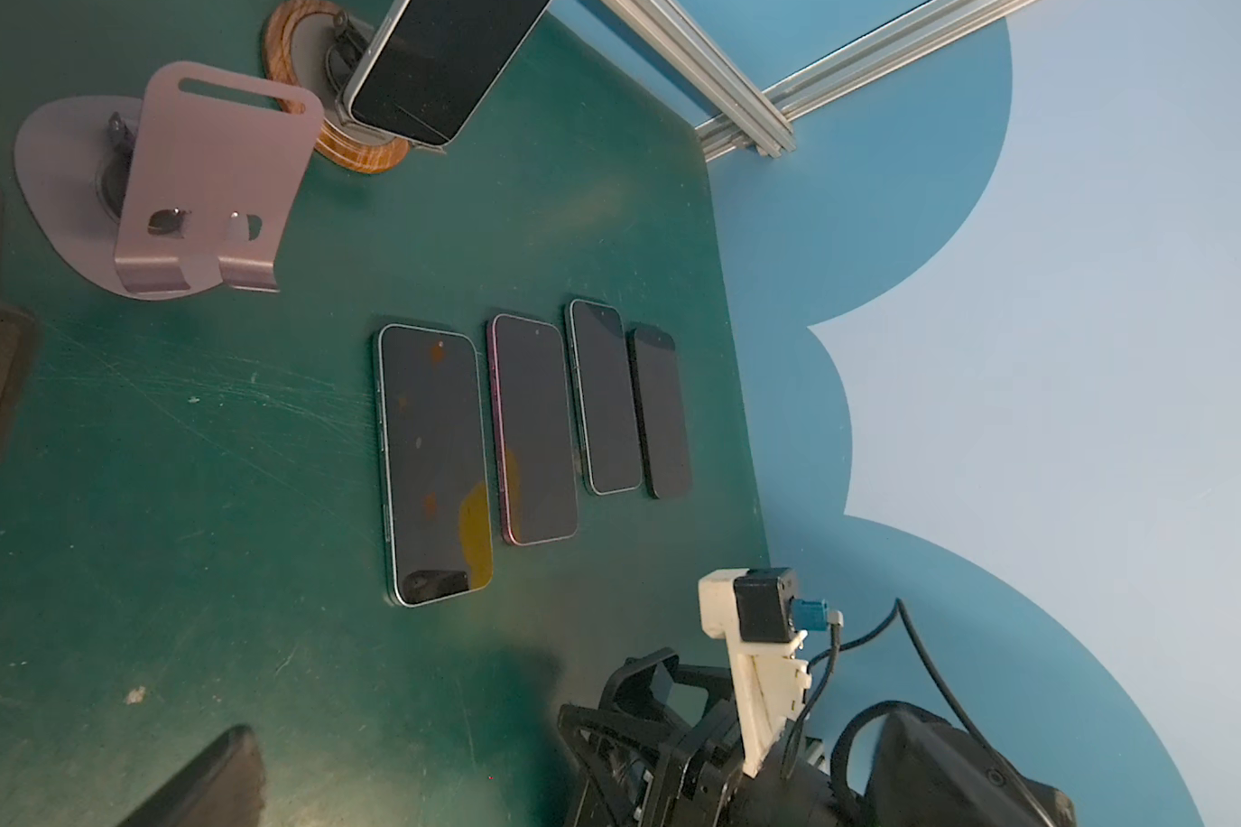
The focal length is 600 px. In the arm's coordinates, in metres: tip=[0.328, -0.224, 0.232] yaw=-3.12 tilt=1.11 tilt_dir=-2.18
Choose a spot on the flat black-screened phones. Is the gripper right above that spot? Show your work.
Flat black-screened phones: pixel (431, 456)
Spot straight below the gripper: (110, 683)
Gap right in the image: about 0.133 m
Gap up in the image: about 0.103 m
Image right, in the arm's axes = (cos(yaw), sin(yaw)) = (cos(-3.12), sin(-3.12)) = (-1.000, -0.022)
Image up, in the arm's axes = (-sin(yaw), cos(yaw)) = (0.022, -1.000)
Move = gap right * image right + gap up * image up = 0.133 * (-1.000, -0.022) + 0.103 * (0.022, -1.000) = (-0.131, -0.106) m
Goal = tip + move = (0.328, -0.224) + (-0.131, -0.106) = (0.197, -0.330) m
Distance to move = sqrt((-0.131)^2 + (-0.106)^2) = 0.169 m
Lined up (within 0.02 m)? 0.169 >= 0.02, so no
